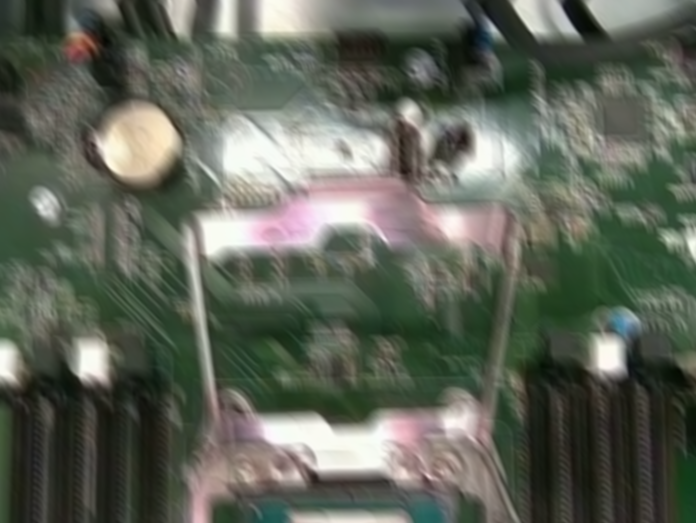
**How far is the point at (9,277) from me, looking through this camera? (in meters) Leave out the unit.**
0.165

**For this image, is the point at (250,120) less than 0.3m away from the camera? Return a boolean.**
True

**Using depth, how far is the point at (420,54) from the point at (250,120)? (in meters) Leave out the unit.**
0.047

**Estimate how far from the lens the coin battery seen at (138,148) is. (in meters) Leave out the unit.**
0.167

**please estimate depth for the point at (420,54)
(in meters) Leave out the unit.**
0.181

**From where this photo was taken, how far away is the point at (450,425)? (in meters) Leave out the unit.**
0.163

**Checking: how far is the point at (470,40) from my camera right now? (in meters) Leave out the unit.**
0.168

